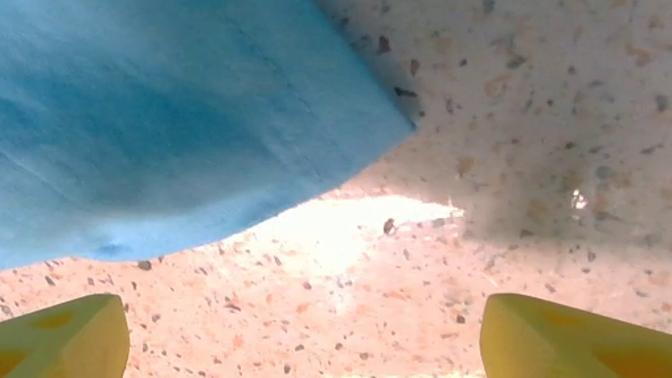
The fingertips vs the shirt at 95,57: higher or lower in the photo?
In the photo, the fingertips appear lower than the shirt at 95,57.
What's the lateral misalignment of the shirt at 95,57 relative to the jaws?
That's 0.04 metres left.
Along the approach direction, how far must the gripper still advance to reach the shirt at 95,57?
Around 0.03 metres to go.
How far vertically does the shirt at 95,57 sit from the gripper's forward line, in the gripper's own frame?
Approximately 0.04 metres up.
